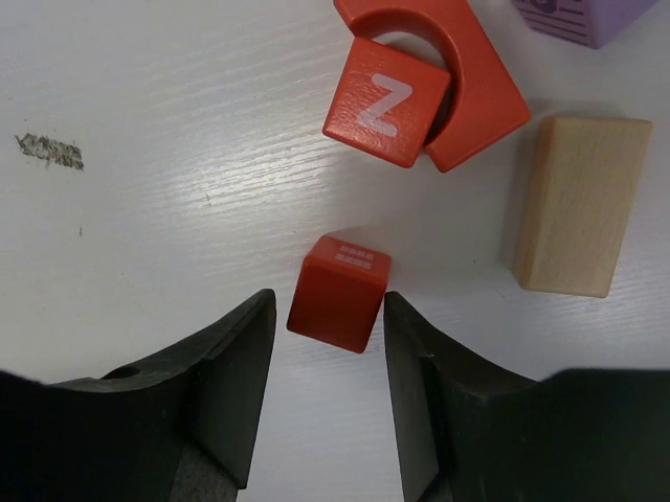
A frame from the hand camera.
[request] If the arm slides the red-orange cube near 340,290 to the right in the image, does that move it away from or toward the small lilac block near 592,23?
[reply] toward
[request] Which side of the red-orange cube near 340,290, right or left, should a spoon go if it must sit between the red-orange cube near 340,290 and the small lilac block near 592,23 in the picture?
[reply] right
